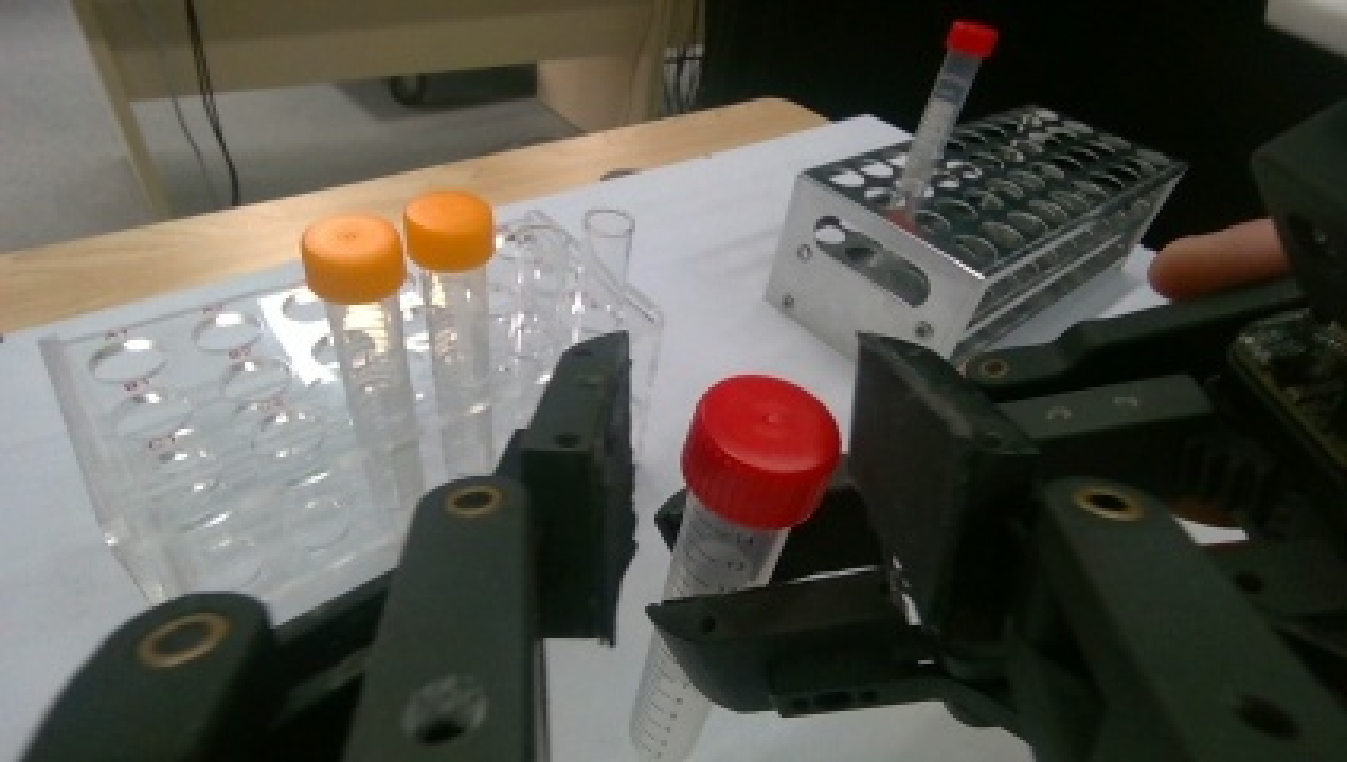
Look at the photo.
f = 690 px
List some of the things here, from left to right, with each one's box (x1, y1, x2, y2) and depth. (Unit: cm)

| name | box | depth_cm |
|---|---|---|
| clear plastic tube rack | [41, 213, 581, 622] | 16.9 |
| orange-capped plastic tube | [302, 213, 407, 305] | 14.8 |
| uncapped clear tube | [302, 213, 426, 518] | 14.7 |
| orange-capped plastic tube | [403, 190, 496, 273] | 16.0 |
| uncapped clear tube | [403, 190, 496, 479] | 16.0 |
| uncapped clear tube | [578, 210, 635, 340] | 19.9 |
| uncapped clear tube | [629, 375, 839, 762] | 9.2 |
| metal test tube rack | [766, 105, 1185, 362] | 32.7 |
| uncapped clear tube | [899, 22, 998, 210] | 32.8 |

